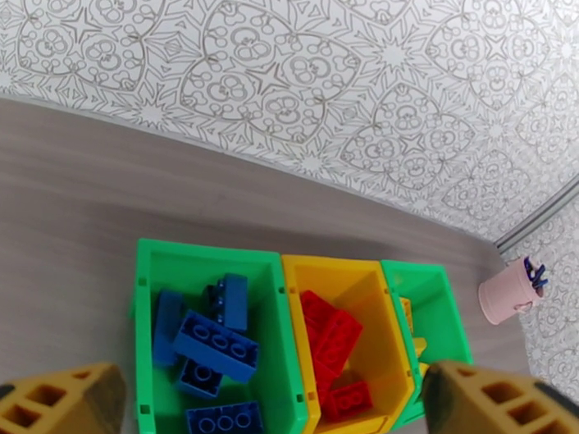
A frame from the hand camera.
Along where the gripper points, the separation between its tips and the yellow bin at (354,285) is 230 mm.
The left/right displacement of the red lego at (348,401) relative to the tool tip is 80 mm to the right.
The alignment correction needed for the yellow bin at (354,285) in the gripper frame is 96 mm to the right and 142 mm down.
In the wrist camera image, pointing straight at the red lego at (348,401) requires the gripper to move down.
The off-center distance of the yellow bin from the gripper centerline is 96 mm to the right.
